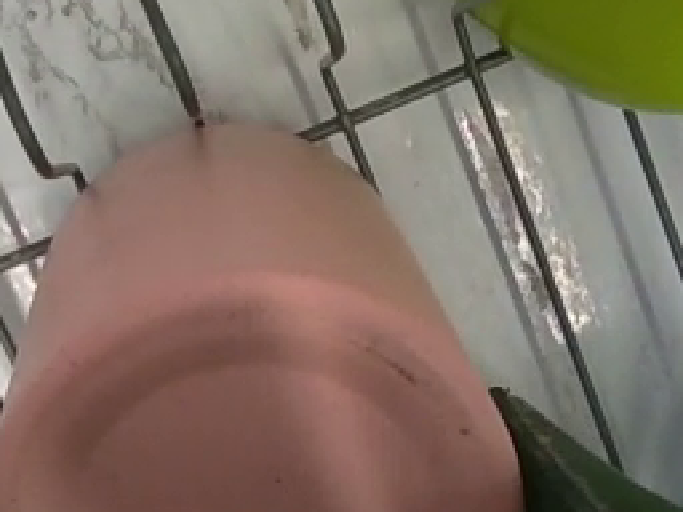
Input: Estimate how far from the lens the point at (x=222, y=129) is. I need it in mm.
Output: 238
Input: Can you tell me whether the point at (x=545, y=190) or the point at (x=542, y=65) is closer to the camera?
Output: point at (x=542, y=65)
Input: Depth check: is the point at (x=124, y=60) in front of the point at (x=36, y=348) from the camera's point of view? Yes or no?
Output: No
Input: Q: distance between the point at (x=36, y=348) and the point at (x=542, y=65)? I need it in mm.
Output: 135
